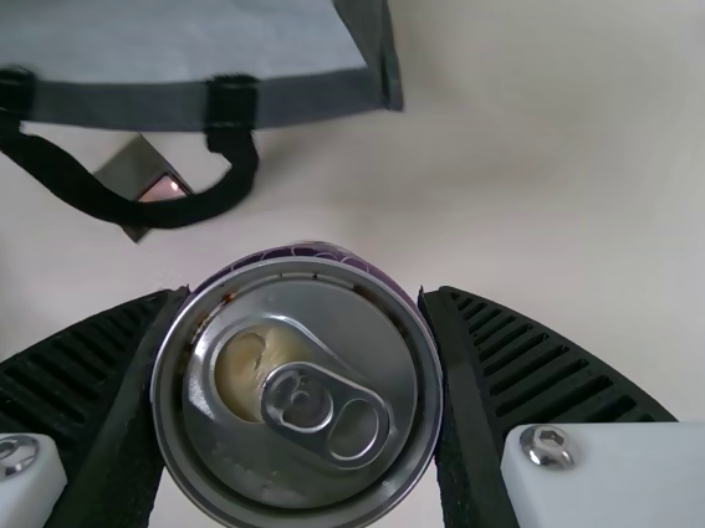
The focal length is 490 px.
[request] Which is the more faraway one, the spot at pixel [454, 358] or the spot at pixel [163, 227]?
[reply] spot at pixel [163, 227]
[request] Find out if the spot at pixel [220, 225] is farther than 60 centimeters from the camera
Yes or no?
[reply] No.
[request] Who's farther from the camera here, the spot at pixel [318, 303] or the spot at pixel [693, 179]?
[reply] spot at pixel [693, 179]
[request] Tell me which of the spot at pixel [202, 254] and the spot at pixel [202, 460] is more distant from the lens.
[reply] spot at pixel [202, 254]
[request] How much is the distance from the spot at pixel [693, 179] to the spot at pixel [318, 303]? (in cm) Leave out the unit.
[reply] 36.3
[request] If you measured straight from the spot at pixel [202, 254] to the spot at pixel [202, 460] with a ruler, what would you get? (in cm) Leave out the unit.
[reply] 28.0
[request] Report the point-to-point distance between the spot at pixel [163, 227] and the spot at pixel [220, 225]. (in cm) Leave out the unit.
[reply] 4.3
